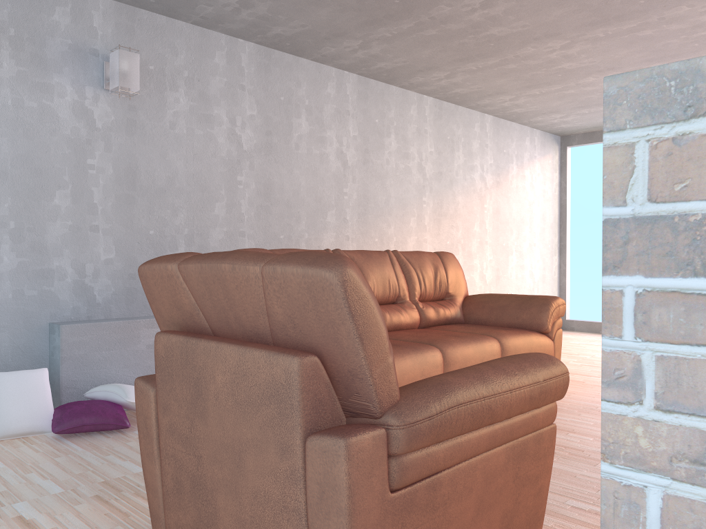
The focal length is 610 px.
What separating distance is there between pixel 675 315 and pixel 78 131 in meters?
3.70

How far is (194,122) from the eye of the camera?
411 centimetres

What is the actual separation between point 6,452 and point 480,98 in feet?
16.0

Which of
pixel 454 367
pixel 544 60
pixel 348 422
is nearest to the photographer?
pixel 348 422

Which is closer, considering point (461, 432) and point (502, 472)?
point (461, 432)

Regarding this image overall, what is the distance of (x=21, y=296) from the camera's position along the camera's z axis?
3.37 meters

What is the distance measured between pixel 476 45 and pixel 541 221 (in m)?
3.47

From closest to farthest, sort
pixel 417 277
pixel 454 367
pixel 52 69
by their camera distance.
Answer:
1. pixel 454 367
2. pixel 52 69
3. pixel 417 277

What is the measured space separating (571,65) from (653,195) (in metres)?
4.96

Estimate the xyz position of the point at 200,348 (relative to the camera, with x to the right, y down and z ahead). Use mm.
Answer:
(-377, 208, 1515)

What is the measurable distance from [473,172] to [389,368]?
5.40 metres

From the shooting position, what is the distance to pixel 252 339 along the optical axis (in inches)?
58.6

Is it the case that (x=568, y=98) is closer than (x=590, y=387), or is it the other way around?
(x=590, y=387)

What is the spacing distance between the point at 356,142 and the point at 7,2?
8.86 feet

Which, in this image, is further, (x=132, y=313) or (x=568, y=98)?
(x=568, y=98)

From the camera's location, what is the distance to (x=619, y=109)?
505 millimetres

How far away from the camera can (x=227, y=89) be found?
429cm

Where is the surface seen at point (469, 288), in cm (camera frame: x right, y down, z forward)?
(122, 26, 640)

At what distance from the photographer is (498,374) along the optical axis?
5.09ft

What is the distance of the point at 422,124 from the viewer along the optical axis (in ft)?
19.1

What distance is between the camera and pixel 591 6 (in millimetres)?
3783

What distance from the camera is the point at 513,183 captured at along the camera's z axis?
7.00 meters

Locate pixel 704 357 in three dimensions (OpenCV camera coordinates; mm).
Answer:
(265, 70, 462)
